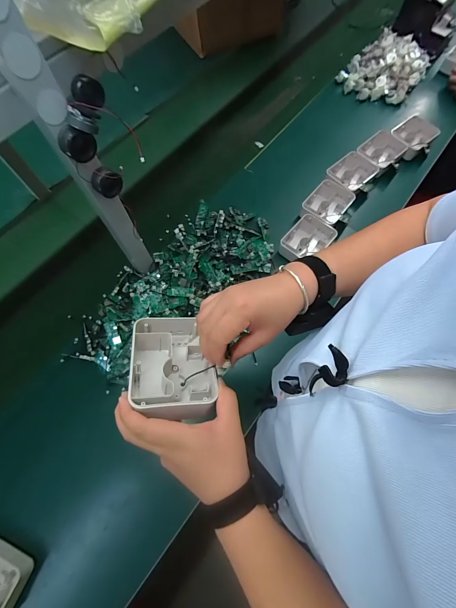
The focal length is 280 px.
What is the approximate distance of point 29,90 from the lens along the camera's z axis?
0.309 meters

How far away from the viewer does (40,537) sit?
1.654ft

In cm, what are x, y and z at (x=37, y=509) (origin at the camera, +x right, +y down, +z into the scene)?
(-35.8, 38.7, 52.6)

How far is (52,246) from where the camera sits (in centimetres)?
91.4

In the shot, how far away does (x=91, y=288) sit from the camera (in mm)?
696

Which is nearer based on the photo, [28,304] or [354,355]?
[354,355]

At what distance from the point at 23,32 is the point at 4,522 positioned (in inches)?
28.57

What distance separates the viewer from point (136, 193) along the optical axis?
815mm

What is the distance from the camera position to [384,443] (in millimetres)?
174

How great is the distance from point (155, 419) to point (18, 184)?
2.667 ft

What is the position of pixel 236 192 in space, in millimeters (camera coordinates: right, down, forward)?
(24, -334, 837)

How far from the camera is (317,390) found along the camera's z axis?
0.783 ft

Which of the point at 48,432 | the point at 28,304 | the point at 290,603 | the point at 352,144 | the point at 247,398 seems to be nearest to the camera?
the point at 290,603

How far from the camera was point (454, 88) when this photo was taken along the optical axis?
2.848 ft

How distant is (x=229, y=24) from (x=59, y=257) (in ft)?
2.703

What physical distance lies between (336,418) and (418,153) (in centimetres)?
90.5

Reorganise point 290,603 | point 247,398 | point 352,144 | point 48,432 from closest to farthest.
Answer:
point 290,603 → point 247,398 → point 48,432 → point 352,144

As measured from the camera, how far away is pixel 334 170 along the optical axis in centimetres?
77.0

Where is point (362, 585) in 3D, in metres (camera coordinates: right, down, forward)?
(0.079, 0.167, 0.165)

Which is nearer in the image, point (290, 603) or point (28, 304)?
point (290, 603)

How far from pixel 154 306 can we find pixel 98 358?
0.568 feet

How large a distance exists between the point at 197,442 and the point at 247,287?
16.6 cm

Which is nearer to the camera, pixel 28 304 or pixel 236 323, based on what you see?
pixel 236 323
